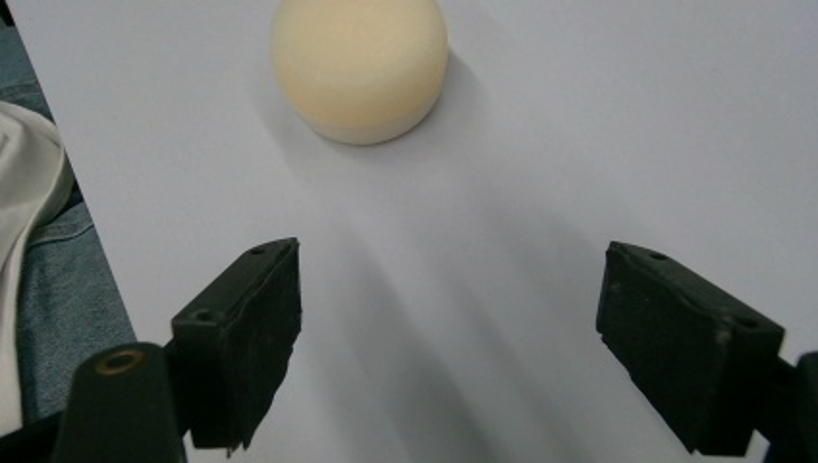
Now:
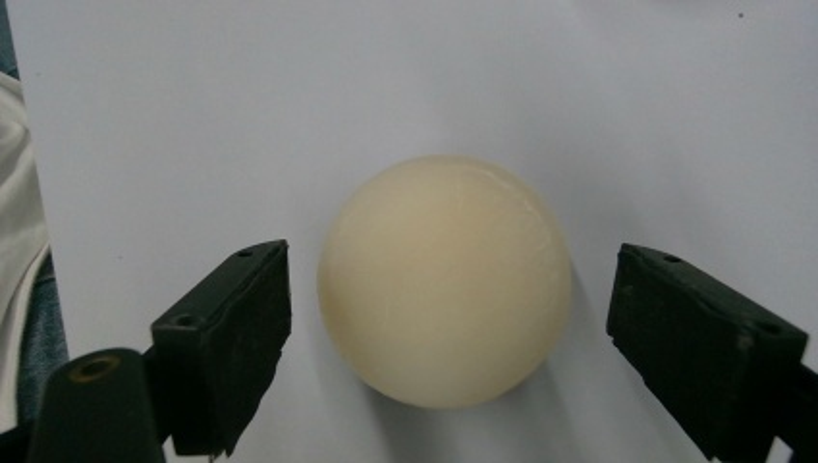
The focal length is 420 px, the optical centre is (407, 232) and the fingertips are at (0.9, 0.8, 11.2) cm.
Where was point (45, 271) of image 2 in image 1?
[33, 238]
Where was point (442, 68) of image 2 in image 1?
out of view
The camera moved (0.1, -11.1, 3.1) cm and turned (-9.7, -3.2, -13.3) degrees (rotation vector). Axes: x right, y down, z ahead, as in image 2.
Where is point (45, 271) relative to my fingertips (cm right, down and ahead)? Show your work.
Same point in image 1: (33, 238)
Lens distortion: small
With the camera's turn undone = (33, 238) rotated by (9.7, 3.2, 13.3) degrees = (80, 86)
Disparity in y = 86 - 271 = -185 px
Pixels from centre = 86 - 232 = -146 px
Depth = (focal length * move down - pixels from centre * move ahead) / disparity = (420 * (-11.1) - (-146) * 3.1) / (-185) = (-4662 - (-452.6)) / (-185) = -4209.4 / (-185) = 22.8 cm
Right of the camera: about -19.9 cm
Down from the camera: about 2.1 cm
From the fingertips = (right, down, depth) - fingertips = (-19.9, 2.1, 22.8) - (0.9, 0.8, 11.2) = (-20.8, 1.3, 11.6) cm
Is that point where the fingertips would close? no
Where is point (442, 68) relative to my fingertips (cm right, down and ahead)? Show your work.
Same point in image 1: out of view, so can't triangulate
Depth by eye: about 15.3 cm
Right of the camera = (x - centre x) * depth / focal length = (442 - 407) * 15.3 / 420 = 1.3 cm
Down from the camera = (y - centre y) * depth / focal length = (68 - 232) * 15.3 / 420 = -6.0 cm
From the fingertips = (right, down, depth) - fingertips = (1.3, -6.0, 15.3) - (0.9, 0.8, 11.2) = (0.4, -6.8, 4.1) cm
Is that point where the fingertips would close? no
